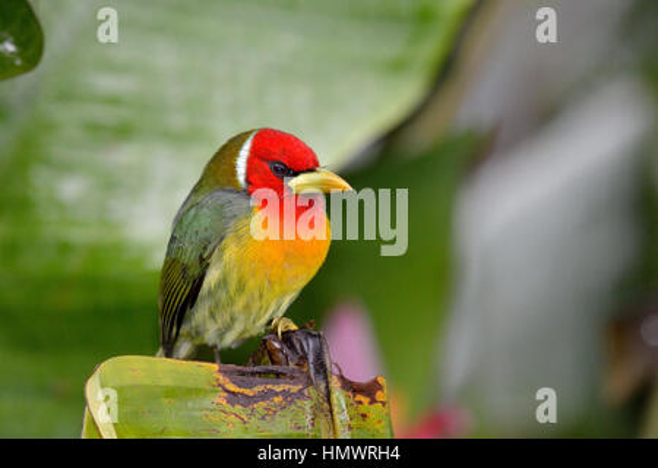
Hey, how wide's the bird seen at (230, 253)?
6.2 centimeters.
